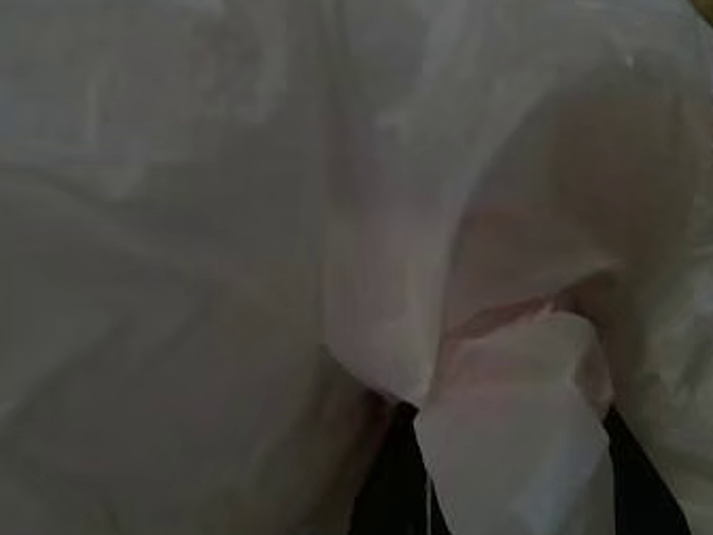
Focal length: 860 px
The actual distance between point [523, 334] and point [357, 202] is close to 2 cm.
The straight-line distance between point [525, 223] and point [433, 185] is 1 cm.
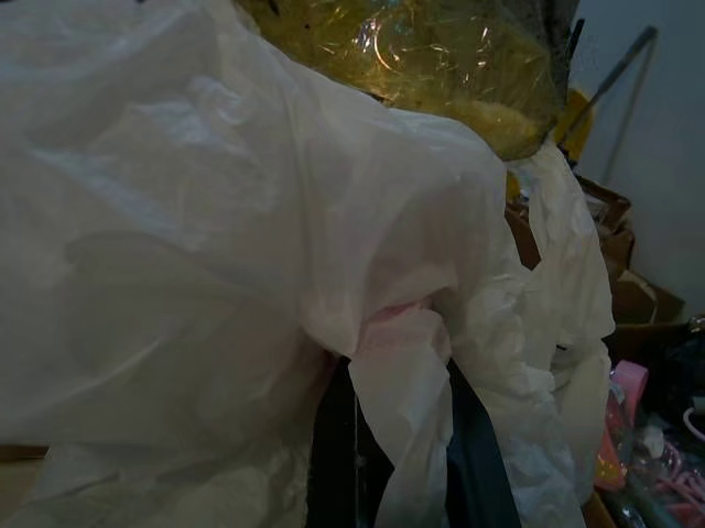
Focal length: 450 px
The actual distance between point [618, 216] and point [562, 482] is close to 118 cm.
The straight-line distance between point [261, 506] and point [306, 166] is 7 cm.
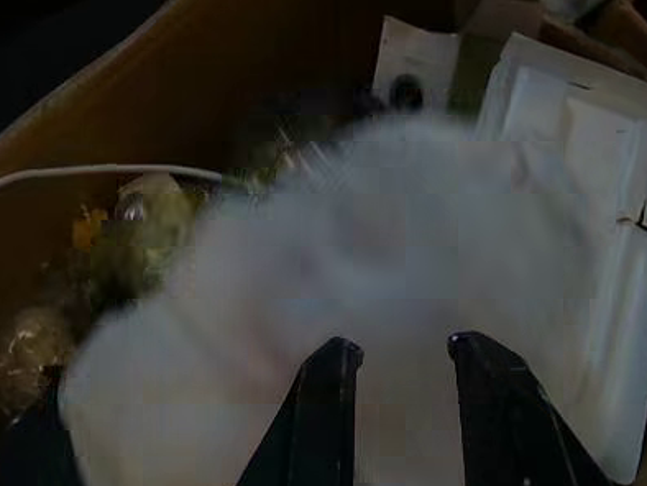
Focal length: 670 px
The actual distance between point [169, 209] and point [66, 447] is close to 12 cm.
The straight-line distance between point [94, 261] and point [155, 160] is 6 cm.
